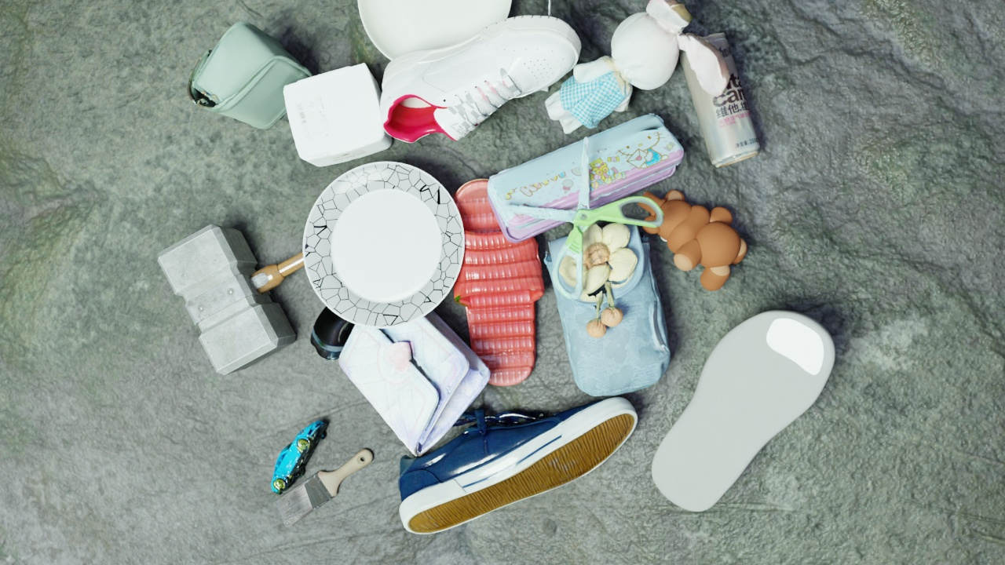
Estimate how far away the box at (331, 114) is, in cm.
86.6
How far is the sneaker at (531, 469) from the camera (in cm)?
84.2
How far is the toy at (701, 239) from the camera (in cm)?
80.5
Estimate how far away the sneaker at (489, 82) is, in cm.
77.5
